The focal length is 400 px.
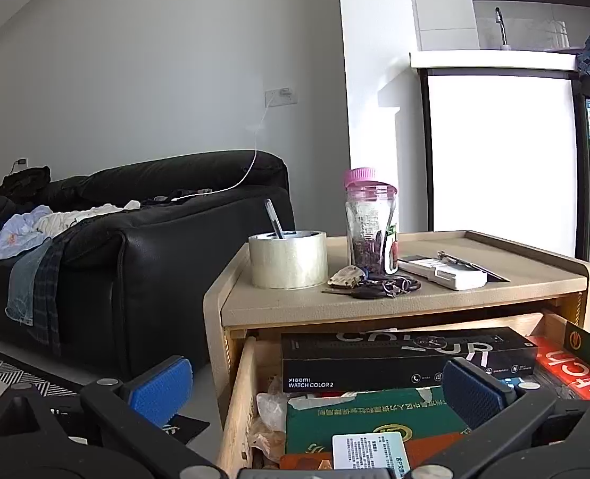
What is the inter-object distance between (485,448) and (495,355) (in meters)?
0.35

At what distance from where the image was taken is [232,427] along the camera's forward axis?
272 millimetres

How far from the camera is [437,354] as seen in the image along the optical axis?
359mm

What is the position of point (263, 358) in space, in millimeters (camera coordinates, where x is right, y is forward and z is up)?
(-35, 423, -130)

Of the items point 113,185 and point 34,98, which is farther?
point 34,98

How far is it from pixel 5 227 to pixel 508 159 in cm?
204.8

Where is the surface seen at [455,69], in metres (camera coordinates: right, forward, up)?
(0.479, 1.061, 0.524)

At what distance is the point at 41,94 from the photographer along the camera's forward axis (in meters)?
2.64

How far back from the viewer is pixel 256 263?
17.80 inches

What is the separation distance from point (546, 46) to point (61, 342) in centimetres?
225.5

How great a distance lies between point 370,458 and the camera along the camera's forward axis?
0.842ft

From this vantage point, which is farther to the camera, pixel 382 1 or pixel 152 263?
pixel 382 1

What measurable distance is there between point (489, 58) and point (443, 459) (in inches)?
48.98

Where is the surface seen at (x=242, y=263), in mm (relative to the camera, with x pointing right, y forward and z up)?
(-75, 564, -34)

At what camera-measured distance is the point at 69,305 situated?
103.4cm

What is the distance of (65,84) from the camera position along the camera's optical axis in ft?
8.22

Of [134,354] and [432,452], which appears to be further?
[134,354]

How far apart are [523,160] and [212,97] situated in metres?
1.62

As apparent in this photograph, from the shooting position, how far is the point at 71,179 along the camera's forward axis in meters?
2.24

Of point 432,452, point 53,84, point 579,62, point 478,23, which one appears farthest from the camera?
point 53,84

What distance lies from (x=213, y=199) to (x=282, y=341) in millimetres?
964

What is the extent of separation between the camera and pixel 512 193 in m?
1.05

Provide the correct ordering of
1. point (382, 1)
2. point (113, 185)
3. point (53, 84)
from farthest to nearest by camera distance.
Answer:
point (53, 84) → point (113, 185) → point (382, 1)
